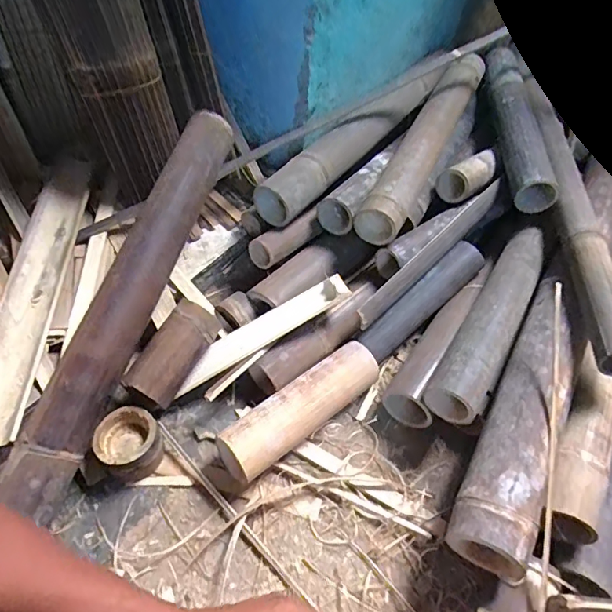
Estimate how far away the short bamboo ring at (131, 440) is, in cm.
60.8
